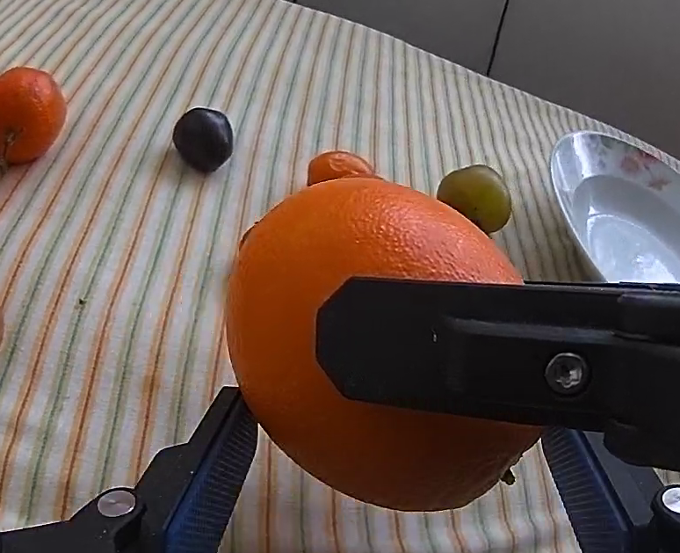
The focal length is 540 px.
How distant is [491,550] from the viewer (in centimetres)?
14.4

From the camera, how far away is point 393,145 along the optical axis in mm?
265

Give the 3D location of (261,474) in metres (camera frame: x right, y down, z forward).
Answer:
(-0.023, 0.055, 0.144)

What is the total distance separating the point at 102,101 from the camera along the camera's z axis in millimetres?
220

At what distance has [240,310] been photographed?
103 mm

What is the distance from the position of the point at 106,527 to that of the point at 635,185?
1.064 feet

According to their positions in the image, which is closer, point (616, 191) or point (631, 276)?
point (631, 276)

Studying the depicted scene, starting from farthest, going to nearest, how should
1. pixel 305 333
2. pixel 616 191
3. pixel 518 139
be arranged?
pixel 518 139 > pixel 616 191 > pixel 305 333

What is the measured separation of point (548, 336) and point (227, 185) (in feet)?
0.575

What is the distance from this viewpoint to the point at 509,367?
0.062 m

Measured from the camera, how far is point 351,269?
0.096 m

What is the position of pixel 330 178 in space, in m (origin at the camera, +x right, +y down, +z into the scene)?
(-0.004, -0.039, 0.212)

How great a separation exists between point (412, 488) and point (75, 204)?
0.156m

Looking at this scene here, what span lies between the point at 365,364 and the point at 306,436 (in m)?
0.025

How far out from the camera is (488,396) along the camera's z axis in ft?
0.208

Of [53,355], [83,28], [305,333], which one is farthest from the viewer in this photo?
[83,28]

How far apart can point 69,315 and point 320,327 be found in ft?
0.356

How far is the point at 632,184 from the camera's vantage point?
11.50 inches

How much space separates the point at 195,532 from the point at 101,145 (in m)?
0.173

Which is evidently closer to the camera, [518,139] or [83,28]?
[83,28]

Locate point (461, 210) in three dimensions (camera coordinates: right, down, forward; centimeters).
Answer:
(5.2, -2.8, 22.7)

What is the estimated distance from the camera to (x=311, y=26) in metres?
0.318

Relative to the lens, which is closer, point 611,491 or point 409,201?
point 611,491
